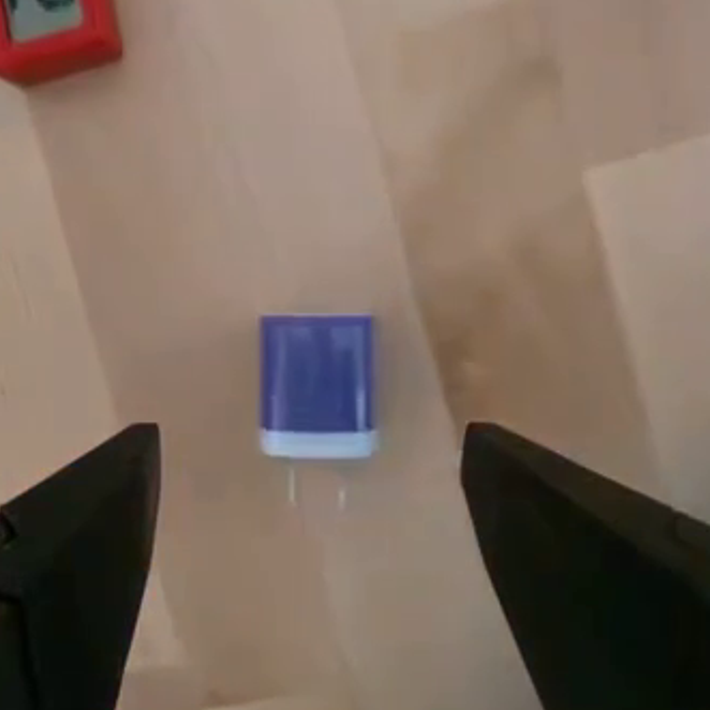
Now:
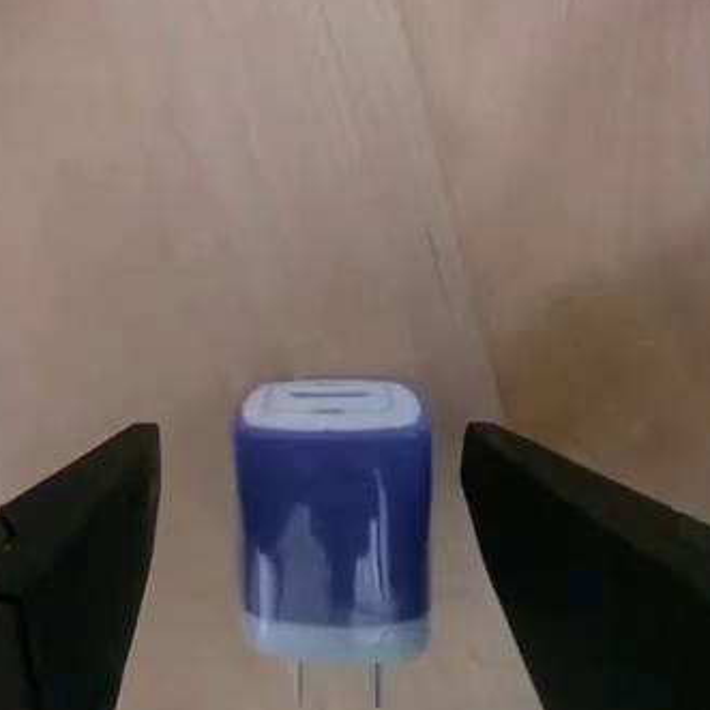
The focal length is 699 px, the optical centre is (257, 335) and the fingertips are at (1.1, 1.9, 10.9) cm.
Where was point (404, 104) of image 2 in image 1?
[365, 145]
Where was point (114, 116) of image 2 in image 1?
[197, 154]
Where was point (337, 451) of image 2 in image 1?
[319, 321]
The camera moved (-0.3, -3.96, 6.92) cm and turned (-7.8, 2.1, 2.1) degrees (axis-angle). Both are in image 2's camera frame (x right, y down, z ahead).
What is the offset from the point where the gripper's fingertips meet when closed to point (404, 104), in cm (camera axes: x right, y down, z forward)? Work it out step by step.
In image 1: (365, 145)
Lens distortion: small
Without the rotation = (365, 145) rotated by (7.8, -2.1, -2.1) degrees = (334, 36)
Shift in x = 334 - 404 = -70 px
Pixels from centre = 334 - 257 = 77 px
Depth = (focal length * move right - pixels from centre * move ahead) / shift = (699 * (-0.3) - 77 * 6.92) / (-70) = (-209.7 - 532.84) / (-70) = -742.54 / (-70) = 10.6 cm
Right of the camera = (x - centre x) * depth / focal length = (404 - 257) * 10.6 / 699 = 2.2 cm
Down from the camera = (y - centre y) * depth / focal length = (104 - 335) * 10.6 / 699 = -3.5 cm
From the fingertips = (right, down, depth) - fingertips = (2.2, -3.5, 10.6) - (1.1, 1.9, 10.9) = (1.1, -5.4, -0.3) cm
Between the fingers? no
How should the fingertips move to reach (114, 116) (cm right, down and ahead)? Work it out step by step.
In image 1: (197, 154)
Lens distortion: small
Without the rotation = (197, 154) rotated by (7.8, -2.1, -2.1) degrees = (159, 50)
Shift in y = 50 - 116 = -66 px
Pixels from centre = 50 - 335 = -285 px
Depth = (focal length * move down - pixels from centre * move ahead) / shift = (699 * (-3.96) - (-285) * 6.92) / (-66) = (-2768.04 - (-1972.2)) / (-66) = -795.84 / (-66) = 12.1 cm
Right of the camera = (x - centre x) * depth / focal length = (114 - 257) * 12.1 / 699 = -2.5 cm
Down from the camera = (y - centre y) * depth / focal length = (116 - 335) * 12.1 / 699 = -3.8 cm
From the fingertips = (right, down, depth) - fingertips = (-2.5, -3.8, 12.1) - (1.1, 1.9, 10.9) = (-3.6, -5.7, 1.2) cm
Between the fingers? no
